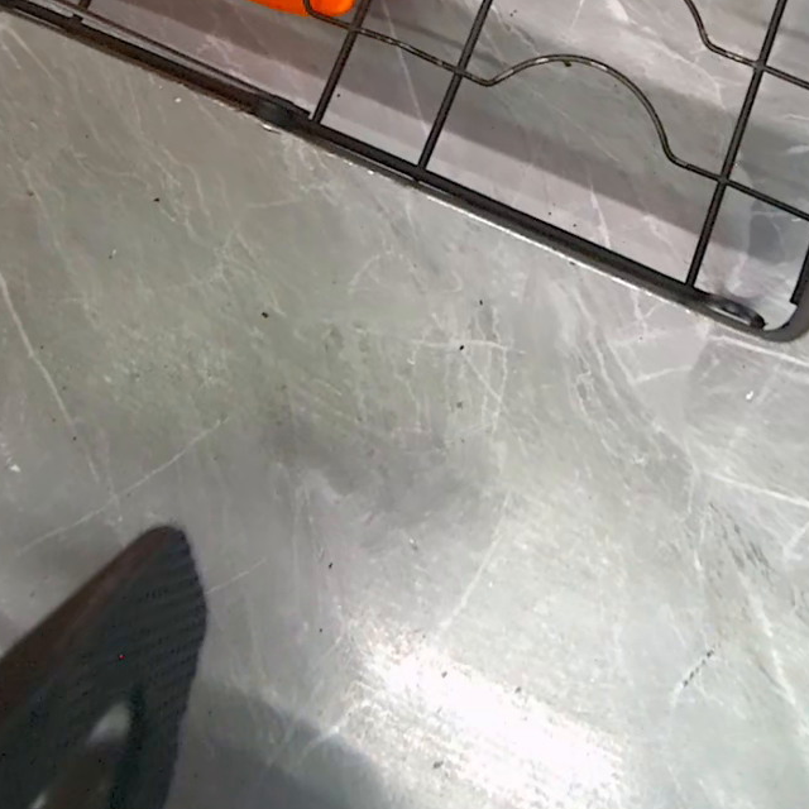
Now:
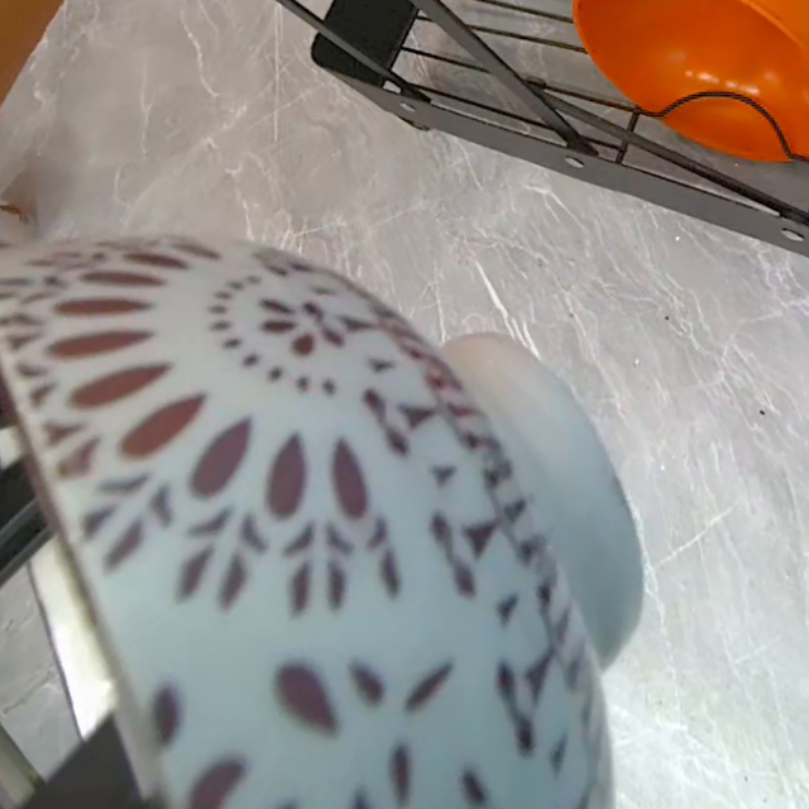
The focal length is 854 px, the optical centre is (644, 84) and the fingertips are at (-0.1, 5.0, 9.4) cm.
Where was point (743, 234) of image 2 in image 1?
[237, 110]
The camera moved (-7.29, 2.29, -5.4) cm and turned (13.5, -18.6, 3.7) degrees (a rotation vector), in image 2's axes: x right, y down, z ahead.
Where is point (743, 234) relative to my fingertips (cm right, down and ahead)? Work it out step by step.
Same point in image 1: (237, 110)
Lens distortion: small
With the camera's turn undone = (237, 110) rotated by (-13.5, 18.6, -3.7) degrees = (542, 323)
Parallax in x = 542 − 743 = -201 px
Pixels from centre = 542 − 644 = -102 px
Depth = (focal length × move right − pixels from centre × move ahead) / parallax = (854 × (-7.29) − (-102) × (-5.4)) / (-201) = (-6225.66 − 550.8) / (-201) = -6776.46 / (-201) = 33.7 cm
Right of the camera ≈ 3.9 cm
Down from the camera ≈ 5.5 cm
Offset = (right, down, depth) − fingertips = (3.9, 5.5, 33.7) − (-0.1, 5.0, 9.4) = (4.0, 0.5, 24.3) cm
Between the fingers? no
